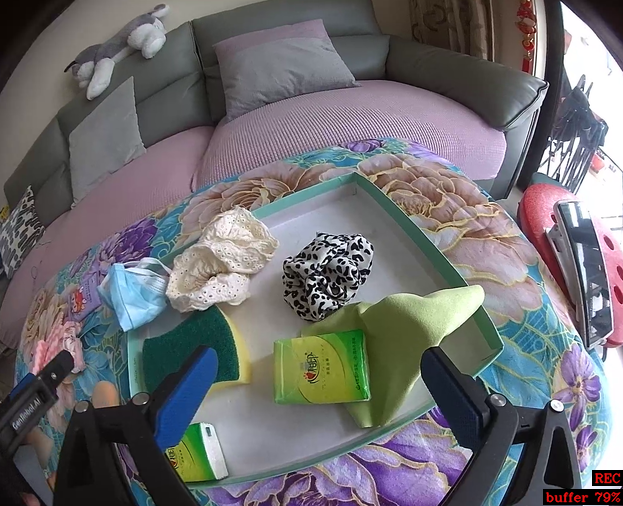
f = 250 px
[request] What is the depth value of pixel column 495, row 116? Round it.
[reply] ~0.44 meters
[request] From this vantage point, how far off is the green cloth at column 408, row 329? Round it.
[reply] ~0.13 meters
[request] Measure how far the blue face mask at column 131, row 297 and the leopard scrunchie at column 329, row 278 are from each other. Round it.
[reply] ~0.18 meters
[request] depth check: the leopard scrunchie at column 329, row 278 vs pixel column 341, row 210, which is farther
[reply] pixel column 341, row 210
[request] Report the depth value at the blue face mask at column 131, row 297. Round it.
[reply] ~0.18 meters
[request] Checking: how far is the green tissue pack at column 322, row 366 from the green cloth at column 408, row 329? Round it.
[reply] ~0.06 meters
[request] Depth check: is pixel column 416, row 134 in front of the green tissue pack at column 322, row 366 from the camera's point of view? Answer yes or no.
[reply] no
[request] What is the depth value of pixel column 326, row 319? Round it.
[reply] ~0.18 meters
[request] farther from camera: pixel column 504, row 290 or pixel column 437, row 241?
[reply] pixel column 437, row 241
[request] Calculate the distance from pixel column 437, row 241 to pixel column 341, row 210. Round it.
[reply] ~0.11 meters
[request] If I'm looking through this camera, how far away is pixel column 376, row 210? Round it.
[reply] ~0.25 meters
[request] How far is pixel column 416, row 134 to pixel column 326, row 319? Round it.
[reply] ~0.45 meters
